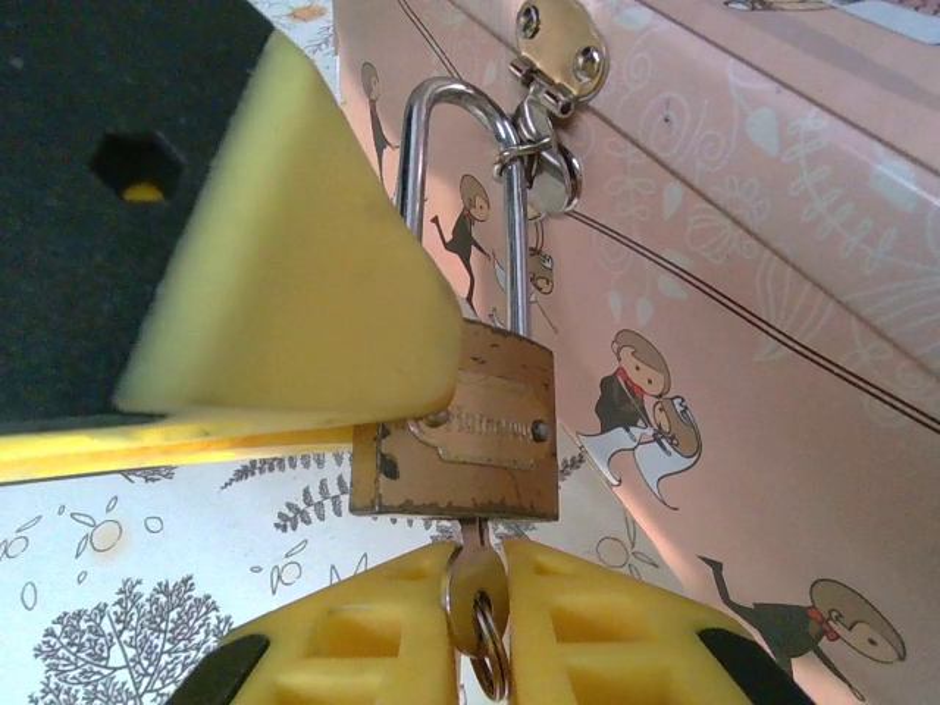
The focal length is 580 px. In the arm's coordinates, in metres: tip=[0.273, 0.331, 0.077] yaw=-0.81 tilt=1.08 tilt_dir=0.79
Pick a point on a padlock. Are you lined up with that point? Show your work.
Padlock: pixel (478, 458)
Going straight down, the gripper lands at: (481, 570)
Gap right in the picture ≈ 0.001 m
Gap up in the picture ≈ 0.006 m
Picture right, in the arm's axes = (cos(yaw), sin(yaw)) = (cos(-0.81), sin(-0.81)) = (0.689, -0.724)
Picture up, in the arm's axes = (-sin(yaw), cos(yaw)) = (0.724, 0.689)
Move = gap right * picture right + gap up * picture up = 0.001 * (0.689, -0.724) + 0.006 * (0.724, 0.689) = (0.005, 0.003) m
Target = tip + move = (0.273, 0.331) + (0.005, 0.003) = (0.278, 0.334) m
Distance to move = sqrt(0.005^2 + 0.003^2) = 0.006 m
Lined up (within 0.02 m)? 0.006 < 0.02, so yes
